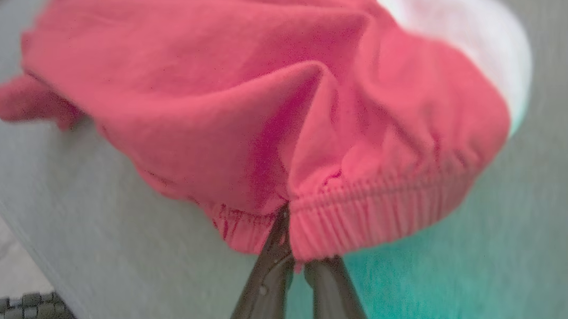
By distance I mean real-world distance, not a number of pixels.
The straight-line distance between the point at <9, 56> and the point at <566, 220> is 45.0 centimetres.
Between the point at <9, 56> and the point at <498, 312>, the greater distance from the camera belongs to the point at <9, 56>.
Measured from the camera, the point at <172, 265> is 13.0 centimetres away.
